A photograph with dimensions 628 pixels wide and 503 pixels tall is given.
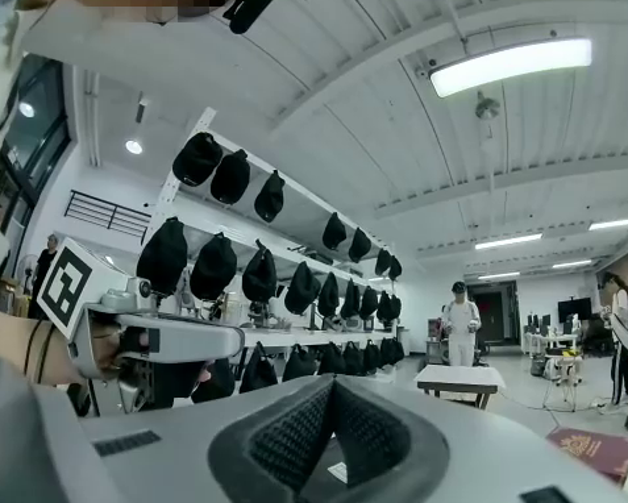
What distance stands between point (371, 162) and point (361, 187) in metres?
0.470

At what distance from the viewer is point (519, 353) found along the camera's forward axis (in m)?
3.079

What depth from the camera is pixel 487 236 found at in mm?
3237

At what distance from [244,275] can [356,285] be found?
0.858 metres

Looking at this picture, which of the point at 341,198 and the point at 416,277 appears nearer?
the point at 341,198

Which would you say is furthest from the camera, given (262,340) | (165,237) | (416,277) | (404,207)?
(416,277)

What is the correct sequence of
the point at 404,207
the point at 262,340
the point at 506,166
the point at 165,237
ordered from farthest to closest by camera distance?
the point at 404,207 > the point at 506,166 > the point at 262,340 > the point at 165,237

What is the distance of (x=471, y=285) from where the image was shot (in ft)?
14.081

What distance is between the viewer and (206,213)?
133.4cm

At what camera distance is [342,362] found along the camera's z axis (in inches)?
39.13

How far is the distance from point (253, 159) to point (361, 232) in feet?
2.932

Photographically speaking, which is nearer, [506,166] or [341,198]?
[506,166]

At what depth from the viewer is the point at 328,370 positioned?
0.969m

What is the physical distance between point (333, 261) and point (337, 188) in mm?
1388

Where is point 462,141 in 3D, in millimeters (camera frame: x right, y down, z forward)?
(1506, -1215, 1642)

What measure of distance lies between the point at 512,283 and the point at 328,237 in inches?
220.13

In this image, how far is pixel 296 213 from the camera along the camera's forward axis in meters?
1.444

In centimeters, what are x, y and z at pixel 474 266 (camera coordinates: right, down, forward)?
(412.3, 29.2, 414.9)

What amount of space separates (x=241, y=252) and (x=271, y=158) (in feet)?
5.783

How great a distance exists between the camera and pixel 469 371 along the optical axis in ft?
4.153

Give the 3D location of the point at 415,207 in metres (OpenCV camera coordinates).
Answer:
(1.414, -0.656, 2.584)

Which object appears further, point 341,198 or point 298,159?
point 341,198

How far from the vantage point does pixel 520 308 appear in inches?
128.57
